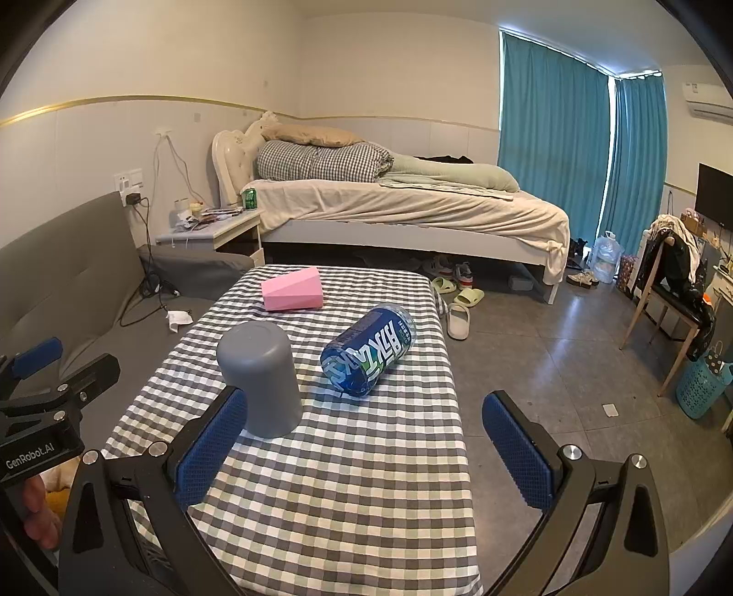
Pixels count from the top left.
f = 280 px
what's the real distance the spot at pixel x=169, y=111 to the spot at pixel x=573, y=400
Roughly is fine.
about 2.30 m

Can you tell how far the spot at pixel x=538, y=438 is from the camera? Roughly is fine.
about 0.07 m

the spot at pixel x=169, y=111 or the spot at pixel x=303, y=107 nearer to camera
the spot at pixel x=169, y=111

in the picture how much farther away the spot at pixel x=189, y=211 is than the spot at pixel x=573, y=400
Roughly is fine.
about 0.23 m

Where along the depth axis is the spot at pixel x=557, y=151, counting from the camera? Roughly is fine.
about 2.25 m

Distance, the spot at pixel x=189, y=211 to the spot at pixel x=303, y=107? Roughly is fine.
about 2.09 m

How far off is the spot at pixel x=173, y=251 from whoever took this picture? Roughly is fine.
about 0.89 m

